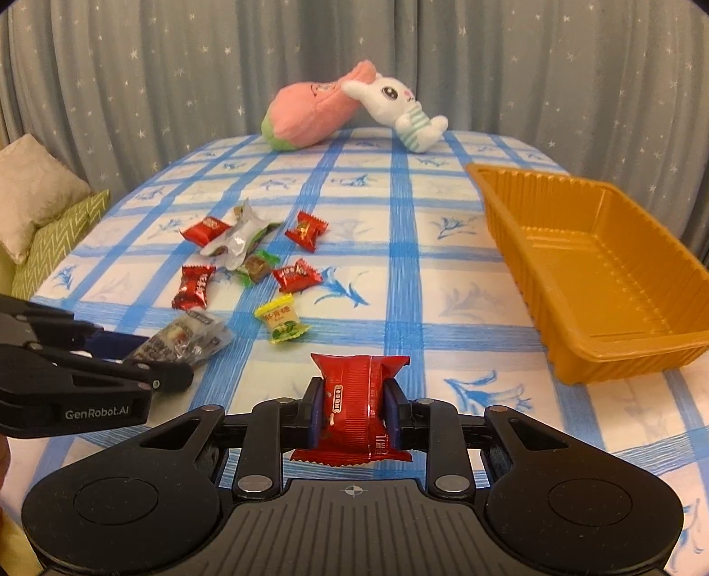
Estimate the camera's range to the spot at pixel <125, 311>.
0.261 m
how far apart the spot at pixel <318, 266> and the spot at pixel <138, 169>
0.950 m
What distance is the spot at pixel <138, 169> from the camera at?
0.877 m
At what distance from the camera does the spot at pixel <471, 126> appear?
0.751 m
